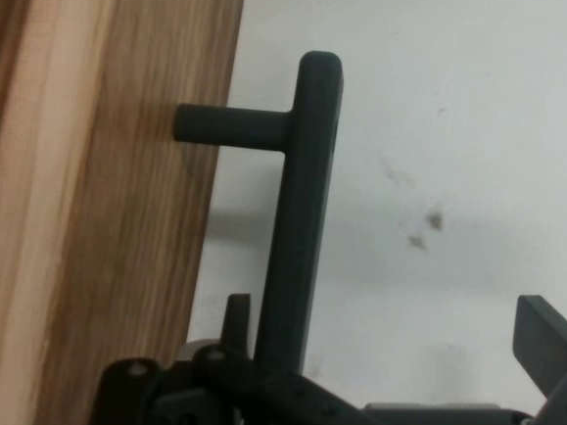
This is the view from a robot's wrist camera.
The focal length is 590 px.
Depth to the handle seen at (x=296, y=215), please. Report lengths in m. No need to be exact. 0.18
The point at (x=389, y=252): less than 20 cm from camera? no
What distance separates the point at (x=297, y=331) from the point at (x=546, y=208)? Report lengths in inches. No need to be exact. 5
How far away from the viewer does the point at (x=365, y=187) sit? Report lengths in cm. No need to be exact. 26
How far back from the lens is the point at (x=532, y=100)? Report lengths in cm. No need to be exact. 25
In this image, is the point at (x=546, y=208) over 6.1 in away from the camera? yes
